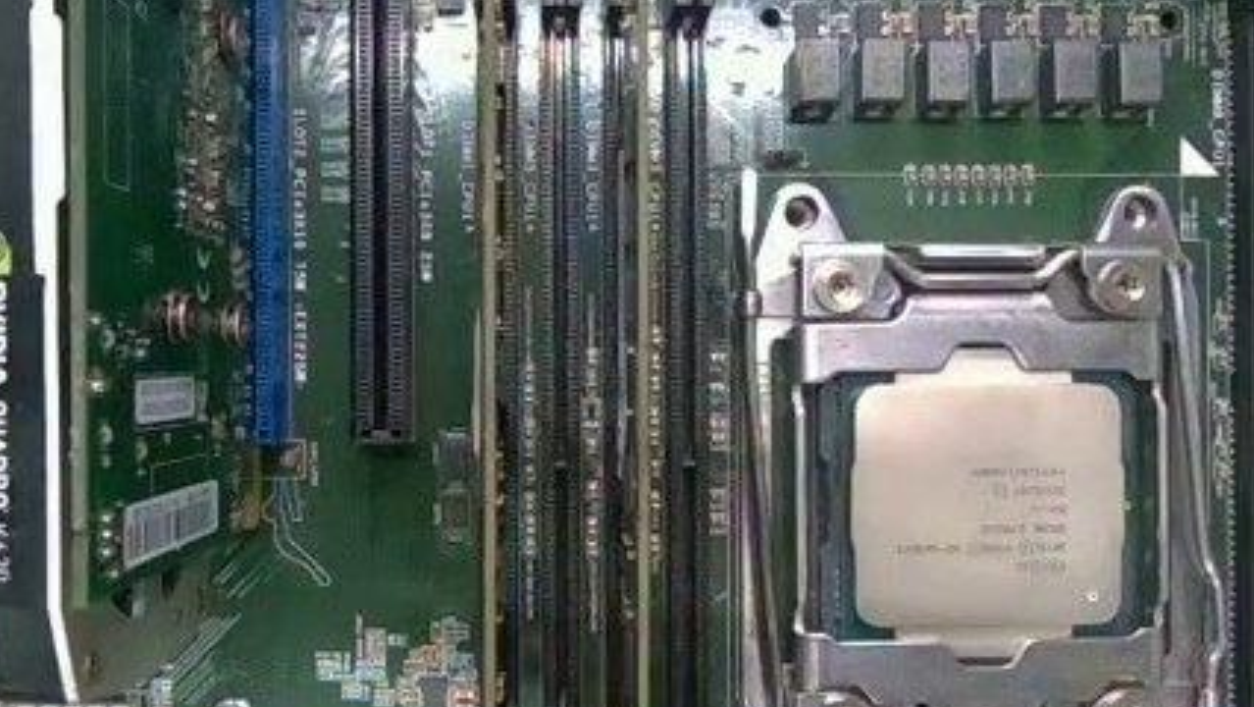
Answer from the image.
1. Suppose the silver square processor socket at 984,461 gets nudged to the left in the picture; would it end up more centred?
yes
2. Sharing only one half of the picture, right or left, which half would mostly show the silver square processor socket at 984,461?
right
